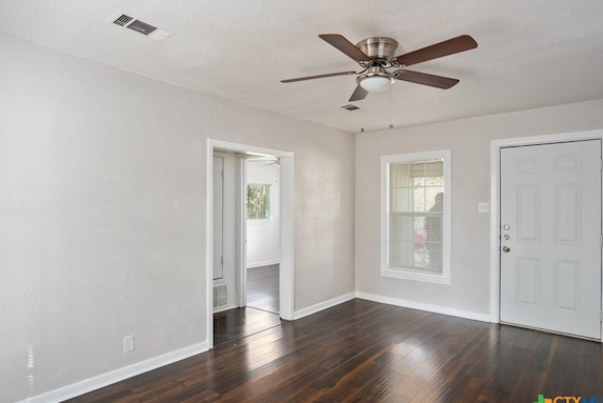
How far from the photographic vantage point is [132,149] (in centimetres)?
307

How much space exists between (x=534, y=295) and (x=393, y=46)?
348cm

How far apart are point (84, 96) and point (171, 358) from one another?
2.33 meters

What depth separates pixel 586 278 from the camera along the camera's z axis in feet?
13.4

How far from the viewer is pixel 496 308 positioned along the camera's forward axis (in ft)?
15.1

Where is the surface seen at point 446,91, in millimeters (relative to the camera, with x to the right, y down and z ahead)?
(1392, -1063, 3638)

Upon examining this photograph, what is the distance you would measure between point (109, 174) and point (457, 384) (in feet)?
10.6

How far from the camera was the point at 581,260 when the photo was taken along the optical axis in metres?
4.12

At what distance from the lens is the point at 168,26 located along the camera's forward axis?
2302 mm

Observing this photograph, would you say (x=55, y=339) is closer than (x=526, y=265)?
Yes

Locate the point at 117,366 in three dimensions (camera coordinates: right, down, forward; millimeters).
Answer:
(-1491, 1336, 2961)

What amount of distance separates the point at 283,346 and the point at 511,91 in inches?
132

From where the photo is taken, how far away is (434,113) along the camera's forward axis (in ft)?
14.8

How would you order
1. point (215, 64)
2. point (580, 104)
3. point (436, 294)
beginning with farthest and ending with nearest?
point (436, 294) > point (580, 104) > point (215, 64)

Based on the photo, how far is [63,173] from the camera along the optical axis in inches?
105

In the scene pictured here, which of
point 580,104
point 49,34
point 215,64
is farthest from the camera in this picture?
point 580,104

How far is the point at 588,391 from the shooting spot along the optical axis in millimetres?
2940

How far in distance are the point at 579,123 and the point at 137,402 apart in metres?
4.96

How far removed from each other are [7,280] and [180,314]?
141 cm

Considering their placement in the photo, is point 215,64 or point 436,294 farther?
point 436,294

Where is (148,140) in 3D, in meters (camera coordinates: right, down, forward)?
(-1.33, -0.53, 3.19)

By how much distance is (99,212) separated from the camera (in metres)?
2.87
